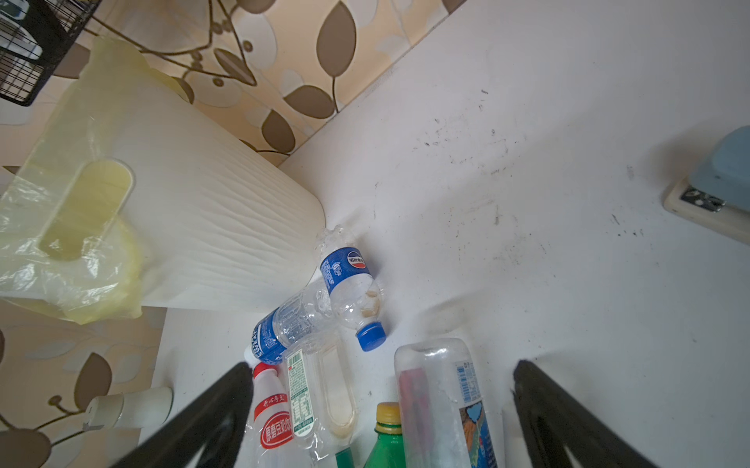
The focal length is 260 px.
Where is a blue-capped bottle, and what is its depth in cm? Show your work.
Location: (350, 283)
Edge pixels: (321, 234), (380, 345)
Size in the image = √((380 − 321)² + (345 − 234)²) = 126 px
Physical size ≈ 15.4 cm
Depth = focal length × physical size / size in the image = 260 × 15.4 / 126 = 31.8 cm
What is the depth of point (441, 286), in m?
0.301
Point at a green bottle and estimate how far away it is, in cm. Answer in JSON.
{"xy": [389, 451], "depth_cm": 23.4}
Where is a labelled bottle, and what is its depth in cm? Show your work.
Location: (443, 418)
Edge pixels: (401, 411), (482, 401)
Size in the image = √((482 − 401)² + (411 − 401)²) = 82 px
Physical size ≈ 6.8 cm
Depth = focal length × physical size / size in the image = 260 × 6.8 / 82 = 21.6 cm
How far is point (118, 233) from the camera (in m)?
0.231
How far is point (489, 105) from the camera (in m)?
0.348
